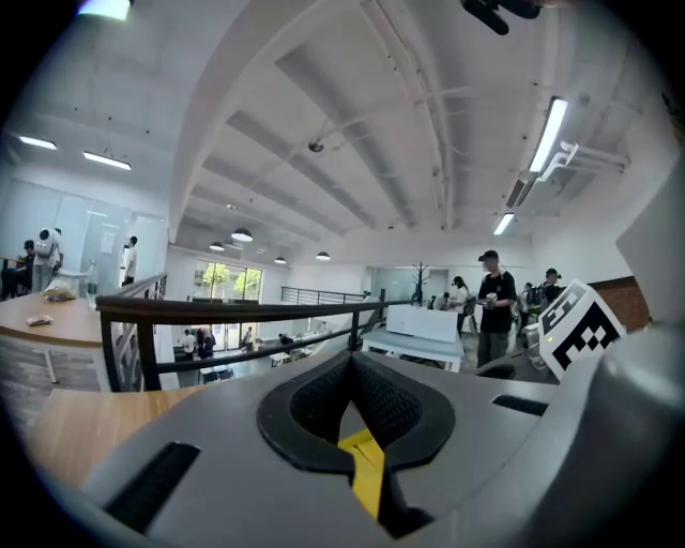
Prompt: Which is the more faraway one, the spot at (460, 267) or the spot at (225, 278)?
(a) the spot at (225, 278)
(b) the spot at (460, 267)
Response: a

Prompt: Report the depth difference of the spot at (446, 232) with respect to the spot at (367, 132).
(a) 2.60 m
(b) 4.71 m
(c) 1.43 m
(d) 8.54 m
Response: a

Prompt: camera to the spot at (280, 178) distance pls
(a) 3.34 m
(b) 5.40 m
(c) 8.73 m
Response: a

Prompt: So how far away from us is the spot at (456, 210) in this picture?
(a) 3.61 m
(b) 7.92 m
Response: a

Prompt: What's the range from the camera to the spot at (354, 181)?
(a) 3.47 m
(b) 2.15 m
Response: a

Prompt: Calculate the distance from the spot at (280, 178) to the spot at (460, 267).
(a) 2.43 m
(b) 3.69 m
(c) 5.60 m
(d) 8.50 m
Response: c

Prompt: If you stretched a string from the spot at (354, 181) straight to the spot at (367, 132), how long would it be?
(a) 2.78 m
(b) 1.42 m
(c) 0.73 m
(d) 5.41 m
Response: b

